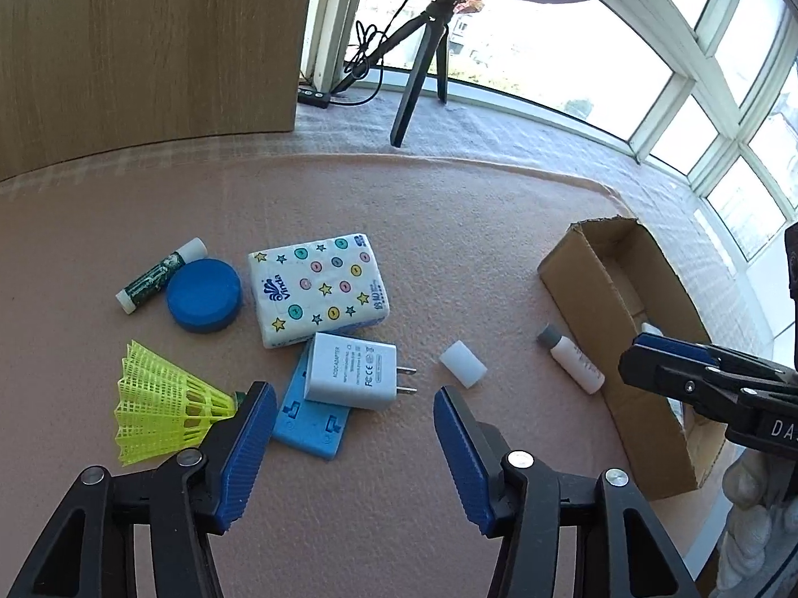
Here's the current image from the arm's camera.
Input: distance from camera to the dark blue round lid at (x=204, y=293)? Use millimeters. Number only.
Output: 200
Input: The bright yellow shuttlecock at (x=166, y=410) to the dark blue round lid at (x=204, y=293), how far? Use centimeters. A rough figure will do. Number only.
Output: 9
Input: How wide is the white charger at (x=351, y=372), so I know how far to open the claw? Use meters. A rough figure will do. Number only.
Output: 0.05
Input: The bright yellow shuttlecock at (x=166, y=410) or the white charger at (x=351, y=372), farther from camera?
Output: white charger
